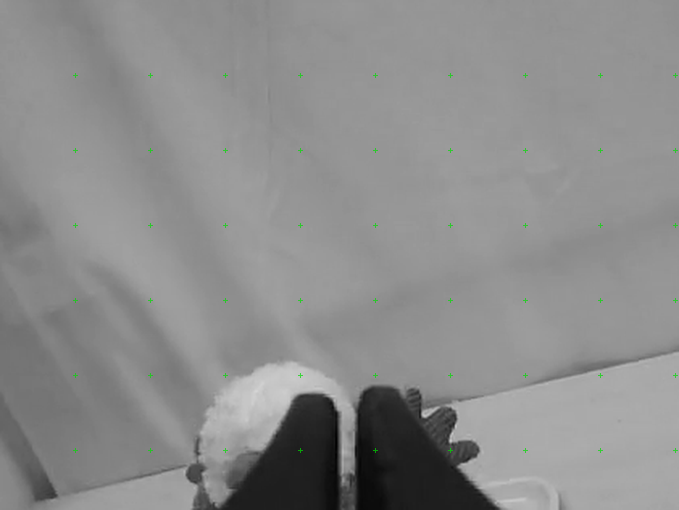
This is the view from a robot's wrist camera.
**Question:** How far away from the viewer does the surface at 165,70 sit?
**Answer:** 0.703 m.

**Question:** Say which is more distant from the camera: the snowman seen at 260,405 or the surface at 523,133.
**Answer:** The surface at 523,133.

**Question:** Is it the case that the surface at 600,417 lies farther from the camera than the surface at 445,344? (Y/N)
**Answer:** N.

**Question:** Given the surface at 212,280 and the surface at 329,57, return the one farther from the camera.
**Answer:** The surface at 212,280.

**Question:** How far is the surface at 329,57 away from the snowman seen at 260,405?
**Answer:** 0.318 m.

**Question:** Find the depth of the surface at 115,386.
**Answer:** 0.867 m.

